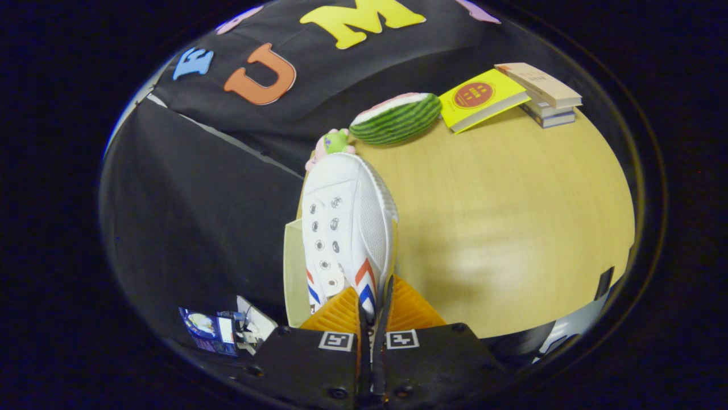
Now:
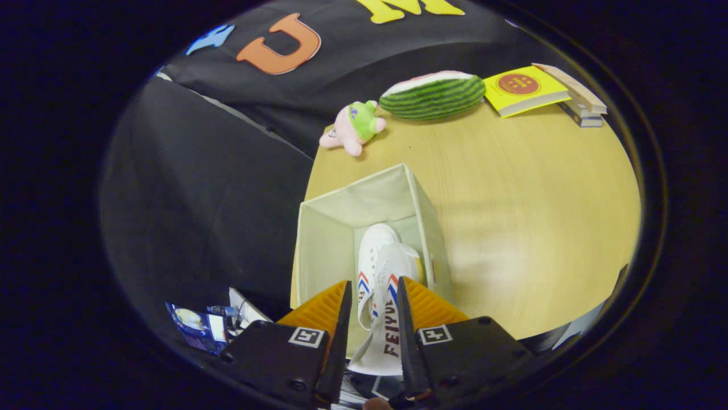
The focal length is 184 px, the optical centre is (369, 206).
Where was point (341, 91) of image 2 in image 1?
[321, 118]
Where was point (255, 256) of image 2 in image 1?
[259, 267]
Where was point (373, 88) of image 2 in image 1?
[349, 112]
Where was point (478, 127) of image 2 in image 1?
[432, 146]
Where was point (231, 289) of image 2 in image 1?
[238, 297]
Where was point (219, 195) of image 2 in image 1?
[225, 214]
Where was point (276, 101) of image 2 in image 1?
[266, 130]
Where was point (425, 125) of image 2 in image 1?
[388, 149]
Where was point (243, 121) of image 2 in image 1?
[240, 148]
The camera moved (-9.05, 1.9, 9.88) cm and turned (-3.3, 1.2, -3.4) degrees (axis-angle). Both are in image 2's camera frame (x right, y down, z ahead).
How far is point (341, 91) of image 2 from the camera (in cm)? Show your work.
Same point in image 1: (321, 118)
Lens distortion: too large to triangulate
Estimated depth ≈ 55.0 cm
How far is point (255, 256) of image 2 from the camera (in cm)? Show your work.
Same point in image 1: (259, 267)
Lens distortion: too large to triangulate
Estimated depth ≈ 74.3 cm
